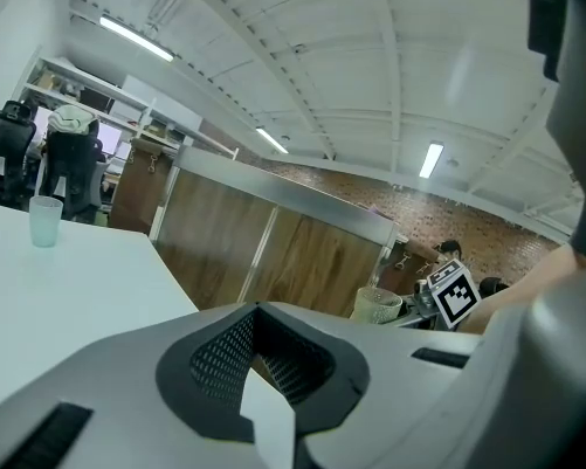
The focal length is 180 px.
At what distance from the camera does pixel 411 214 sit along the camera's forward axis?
136.43 inches

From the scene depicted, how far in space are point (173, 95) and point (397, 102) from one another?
375.0 cm

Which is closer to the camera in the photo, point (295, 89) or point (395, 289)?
point (395, 289)

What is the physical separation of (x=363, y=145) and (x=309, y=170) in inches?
61.69

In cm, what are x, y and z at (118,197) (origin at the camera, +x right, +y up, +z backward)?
(-69.8, 13.2, -49.3)

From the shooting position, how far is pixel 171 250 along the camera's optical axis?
50.3cm

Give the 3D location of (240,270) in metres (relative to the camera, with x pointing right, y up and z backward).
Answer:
(-0.158, -0.114, -0.523)

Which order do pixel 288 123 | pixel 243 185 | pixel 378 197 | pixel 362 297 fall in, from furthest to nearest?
pixel 378 197 → pixel 288 123 → pixel 243 185 → pixel 362 297

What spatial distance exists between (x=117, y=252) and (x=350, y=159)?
15.170 ft

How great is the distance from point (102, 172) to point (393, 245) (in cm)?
195.9

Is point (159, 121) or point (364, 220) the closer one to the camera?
point (364, 220)

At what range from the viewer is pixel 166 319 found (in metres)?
0.255

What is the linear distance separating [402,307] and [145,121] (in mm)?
3314

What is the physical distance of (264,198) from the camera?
1.635 feet

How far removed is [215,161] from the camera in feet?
1.554

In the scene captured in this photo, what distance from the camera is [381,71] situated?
4.858ft

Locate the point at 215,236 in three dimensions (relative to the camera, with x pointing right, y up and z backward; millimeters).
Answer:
(-233, -11, -505)

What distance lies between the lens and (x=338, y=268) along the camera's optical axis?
0.540 m

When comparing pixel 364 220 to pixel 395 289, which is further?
pixel 395 289

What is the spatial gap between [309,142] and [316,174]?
86.2 cm

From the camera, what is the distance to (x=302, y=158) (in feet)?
14.637

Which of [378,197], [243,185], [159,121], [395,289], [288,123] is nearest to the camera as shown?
[243,185]

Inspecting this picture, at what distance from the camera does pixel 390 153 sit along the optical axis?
3333 mm
